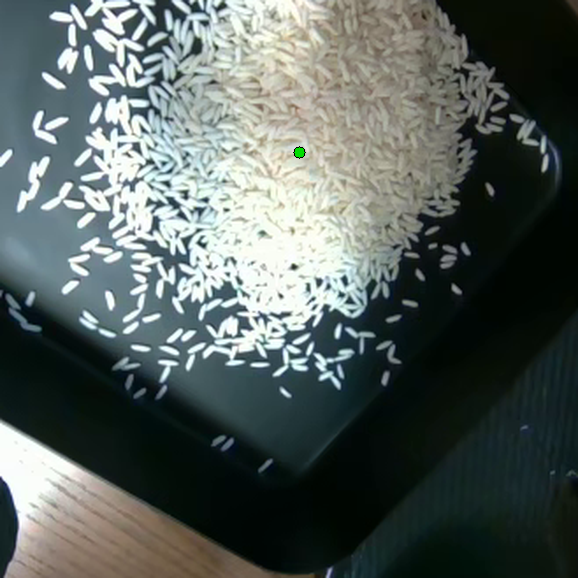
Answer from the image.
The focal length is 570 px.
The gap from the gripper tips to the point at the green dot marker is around 0.125 m.
